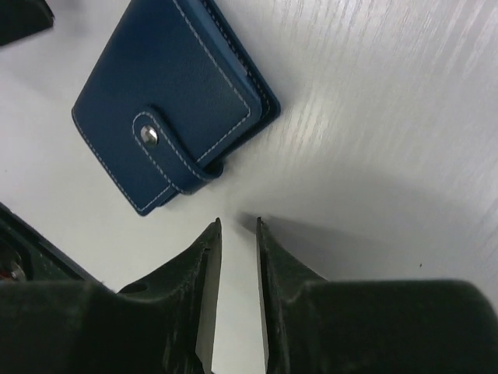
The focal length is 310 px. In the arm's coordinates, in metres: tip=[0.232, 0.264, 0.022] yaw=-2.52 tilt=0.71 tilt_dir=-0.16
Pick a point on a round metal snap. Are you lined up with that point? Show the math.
Round metal snap: at (148, 132)
Spot straight below the gripper: (247, 222)
Error right in the picture ~ -0.038 m
Error up in the picture ~ 0.047 m
Picture right, in the arm's axes = (cos(yaw), sin(yaw)) = (cos(-2.52), sin(-2.52)) = (-0.813, -0.582)
Picture up, in the arm's axes = (-sin(yaw), cos(yaw)) = (0.582, -0.813)
Move = error right * picture right + error up * picture up = -0.038 * (-0.813, -0.582) + 0.047 * (0.582, -0.813) = (0.058, -0.016) m
New position = tip + move = (0.232, 0.264) + (0.058, -0.016) = (0.290, 0.248) m
Distance to move = sqrt(0.058**2 + (-0.016)**2) = 0.060 m
Lined up (within 0.02 m)? 0.060 >= 0.02, so no
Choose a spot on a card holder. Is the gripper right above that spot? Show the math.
Card holder: at (175, 95)
Spot straight below the gripper: (247, 222)
Error right in the picture ~ -0.022 m
Error up in the picture ~ 0.064 m
Picture right, in the arm's axes = (cos(yaw), sin(yaw)) = (cos(-2.52), sin(-2.52)) = (-0.813, -0.582)
Picture up, in the arm's axes = (-sin(yaw), cos(yaw)) = (0.582, -0.813)
Move = error right * picture right + error up * picture up = -0.022 * (-0.813, -0.582) + 0.064 * (0.582, -0.813) = (0.055, -0.039) m
New position = tip + move = (0.232, 0.264) + (0.055, -0.039) = (0.287, 0.225) m
Distance to move = sqrt(0.055**2 + (-0.039)**2) = 0.067 m
Lined up (within 0.02 m)? 0.067 >= 0.02, so no
